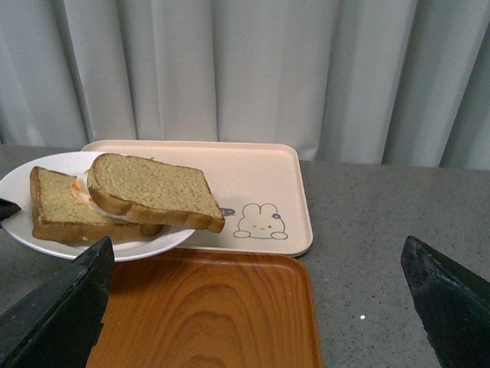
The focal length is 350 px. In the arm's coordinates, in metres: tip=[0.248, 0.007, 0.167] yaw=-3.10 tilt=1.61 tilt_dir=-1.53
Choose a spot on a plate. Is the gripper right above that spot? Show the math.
Plate: at (13, 188)
Spot straight below the gripper: below the image
Gap right in the image ≈ -0.246 m
Gap up in the image ≈ 0.251 m
Image right, in the arm's axes = (cos(yaw), sin(yaw)) = (cos(-3.10), sin(-3.10)) = (-0.999, -0.042)
Image up, in the arm's axes = (-sin(yaw), cos(yaw)) = (0.042, -0.999)
Move = gap right × image right + gap up × image up = -0.246 × (-0.999, -0.042) + 0.251 × (0.042, -0.999) = (0.256, -0.240) m
New position = tip + move = (0.248, 0.007) + (0.256, -0.240) = (0.504, -0.233) m
Length of the move = √(0.256² + (-0.240)²) = 0.351 m
Lined up (within 0.02 m)? 0.351 ≥ 0.02, so no
